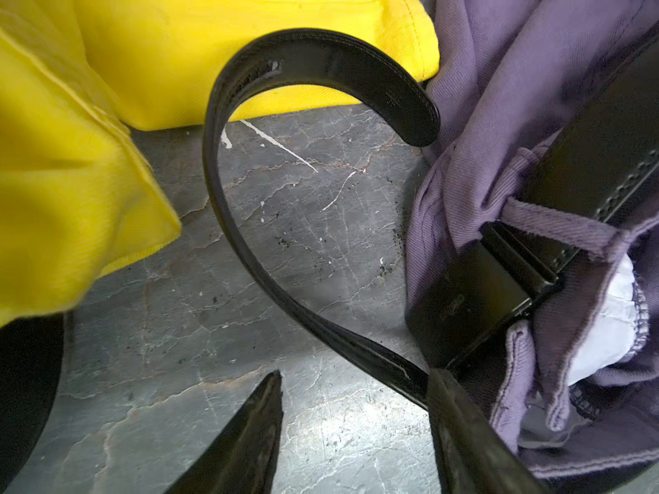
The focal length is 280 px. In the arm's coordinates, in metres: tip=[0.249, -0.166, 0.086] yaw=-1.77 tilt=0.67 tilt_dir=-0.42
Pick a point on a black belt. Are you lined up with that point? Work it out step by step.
Black belt: pixel (633, 141)
Going straight down, the gripper lands at: (336, 348)
Error right in the image: about 0.112 m
Error up in the image: about 0.087 m
Image right, in the arm's axes = (cos(yaw), sin(yaw)) = (cos(-1.77), sin(-1.77)) = (-0.198, -0.980)
Image up, in the arm's axes = (-sin(yaw), cos(yaw)) = (0.980, -0.198)
Move = error right * image right + error up * image up = 0.112 * (-0.198, -0.980) + 0.087 * (0.980, -0.198) = (0.063, -0.127) m
New position = tip + move = (0.249, -0.166) + (0.063, -0.127) = (0.312, -0.293) m
Length of the move = sqrt(0.063^2 + (-0.127)^2) = 0.142 m
Lined up (within 0.02 m)? 0.142 >= 0.02, so no
